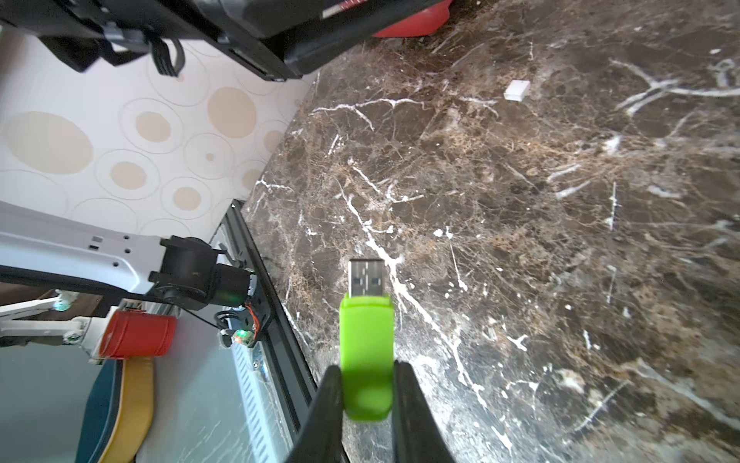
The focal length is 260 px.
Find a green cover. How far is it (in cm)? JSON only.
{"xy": [366, 312], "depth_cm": 8.7}
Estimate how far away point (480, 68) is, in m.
0.303
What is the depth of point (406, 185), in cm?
31.7
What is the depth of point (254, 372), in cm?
38.5
